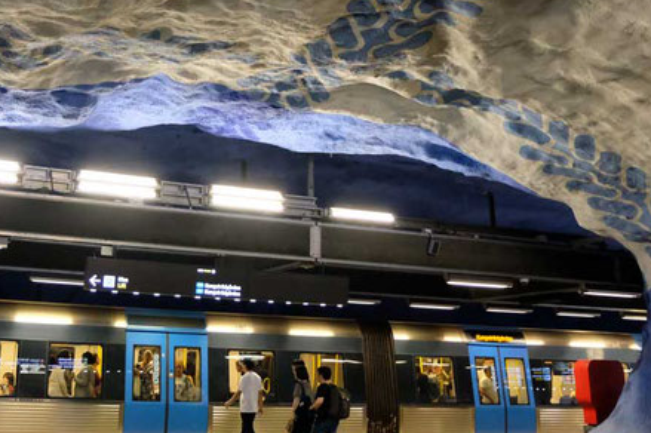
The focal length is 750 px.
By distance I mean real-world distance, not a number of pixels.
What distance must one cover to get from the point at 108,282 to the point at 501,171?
5.33 metres

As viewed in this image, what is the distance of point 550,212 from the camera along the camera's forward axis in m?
13.4

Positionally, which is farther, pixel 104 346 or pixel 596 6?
pixel 104 346

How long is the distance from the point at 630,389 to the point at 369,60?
4546mm

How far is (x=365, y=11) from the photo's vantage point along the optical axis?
209 inches

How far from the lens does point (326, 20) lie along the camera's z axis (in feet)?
17.7

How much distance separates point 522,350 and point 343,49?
11596 millimetres

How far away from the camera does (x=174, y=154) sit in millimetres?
10622

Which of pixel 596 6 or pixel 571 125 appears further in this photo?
pixel 571 125

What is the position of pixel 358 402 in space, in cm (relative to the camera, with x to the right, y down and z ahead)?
(54, 333, 1411)

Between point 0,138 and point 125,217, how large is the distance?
1.98 metres

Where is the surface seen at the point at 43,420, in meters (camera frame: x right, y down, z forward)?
(-4.39, 3.18, 11.50)

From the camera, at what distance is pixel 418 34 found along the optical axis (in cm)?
576

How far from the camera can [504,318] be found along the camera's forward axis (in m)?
18.4

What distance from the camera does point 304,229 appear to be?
1061 centimetres

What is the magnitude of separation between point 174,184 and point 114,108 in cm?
224

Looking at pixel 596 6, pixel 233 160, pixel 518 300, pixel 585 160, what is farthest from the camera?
pixel 518 300

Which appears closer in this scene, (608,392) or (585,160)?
(585,160)

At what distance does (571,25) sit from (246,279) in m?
6.84

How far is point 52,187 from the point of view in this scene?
9.09 m

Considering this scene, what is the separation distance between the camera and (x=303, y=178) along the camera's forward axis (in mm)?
11778

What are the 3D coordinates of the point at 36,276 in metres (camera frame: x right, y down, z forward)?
(-4.76, 1.01, 11.95)

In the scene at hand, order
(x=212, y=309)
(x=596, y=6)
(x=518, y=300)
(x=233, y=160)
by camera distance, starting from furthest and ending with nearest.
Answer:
(x=518, y=300), (x=212, y=309), (x=233, y=160), (x=596, y=6)
